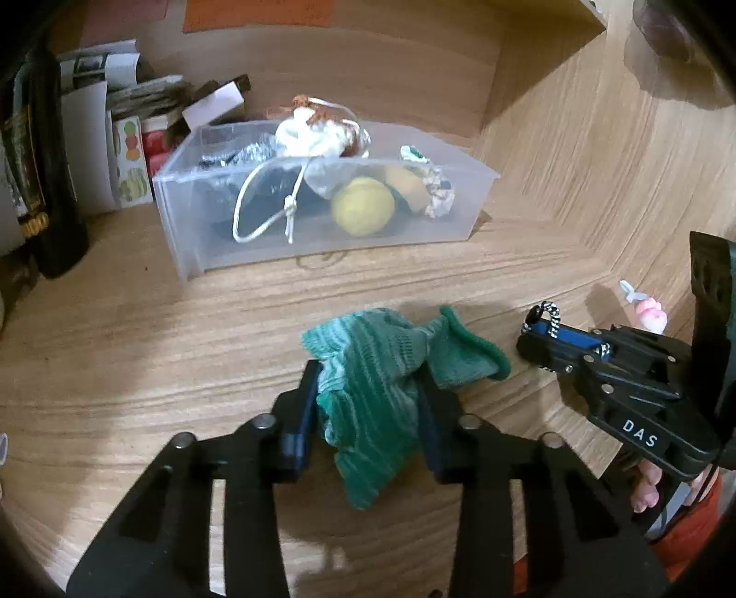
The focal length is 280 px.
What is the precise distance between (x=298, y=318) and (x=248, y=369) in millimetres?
43

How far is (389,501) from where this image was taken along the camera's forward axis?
95mm

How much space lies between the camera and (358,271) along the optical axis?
0.199 metres

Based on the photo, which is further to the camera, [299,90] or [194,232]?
[299,90]

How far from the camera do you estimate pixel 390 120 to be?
398mm

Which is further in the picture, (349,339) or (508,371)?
(508,371)

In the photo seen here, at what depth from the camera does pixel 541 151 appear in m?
0.346

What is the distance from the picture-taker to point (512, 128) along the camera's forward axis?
0.382 m

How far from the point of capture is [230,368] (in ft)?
0.425

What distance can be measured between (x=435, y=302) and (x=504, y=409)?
8.4 centimetres

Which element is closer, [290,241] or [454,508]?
[454,508]

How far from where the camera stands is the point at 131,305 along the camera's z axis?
0.143 metres

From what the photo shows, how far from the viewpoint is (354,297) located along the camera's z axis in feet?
0.591

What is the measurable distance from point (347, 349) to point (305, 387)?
0.020m

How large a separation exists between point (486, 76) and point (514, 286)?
43.9 cm

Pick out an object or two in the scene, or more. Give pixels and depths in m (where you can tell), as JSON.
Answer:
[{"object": "green knitted cloth", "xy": [387, 368], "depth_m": 0.098}, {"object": "clear plastic bin", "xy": [460, 216]}, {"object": "yellow ball", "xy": [364, 207], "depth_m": 0.189}, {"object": "white drawstring pouch", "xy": [313, 131], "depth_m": 0.161}]

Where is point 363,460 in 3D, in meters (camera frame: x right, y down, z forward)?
(-0.001, 0.058, 0.089)

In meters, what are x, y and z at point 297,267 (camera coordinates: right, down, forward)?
(-0.048, -0.021, 0.194)
